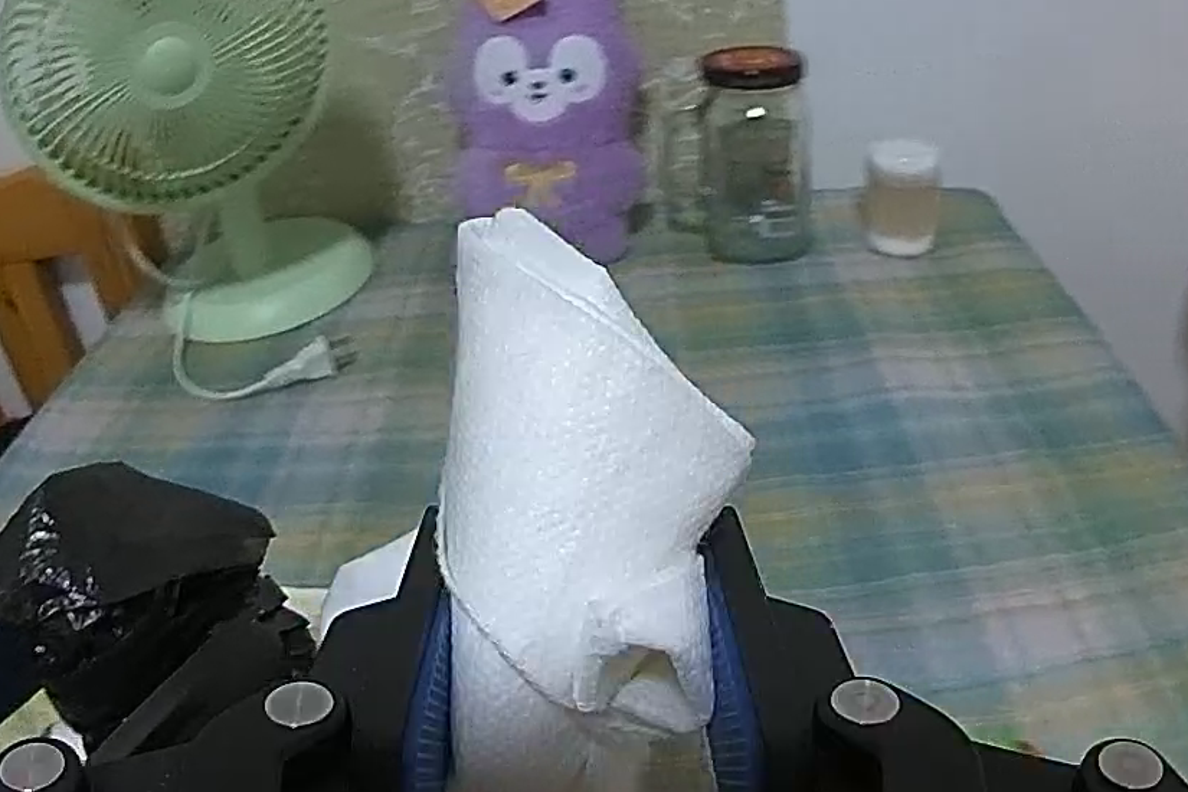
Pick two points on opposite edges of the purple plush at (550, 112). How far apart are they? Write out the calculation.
Real span: about 12.6 cm
Opposite edges: (457, 116), (632, 109)
Span in the image = sqrt((632 - 457)^2 + (116 - 109)^2) = 175 px
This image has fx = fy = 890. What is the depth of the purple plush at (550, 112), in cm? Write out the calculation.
Distance from the camera = focal length * real span / span in the image = 890 * 12.6 / 175 = 64.1 cm
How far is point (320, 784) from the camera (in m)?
0.07
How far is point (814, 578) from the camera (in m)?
0.37
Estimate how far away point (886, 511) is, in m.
0.39
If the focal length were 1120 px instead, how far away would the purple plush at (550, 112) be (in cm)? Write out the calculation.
Distance from the camera = focal length * real span / span in the image = 1120 * 12.6 / 175 = 80.6 cm
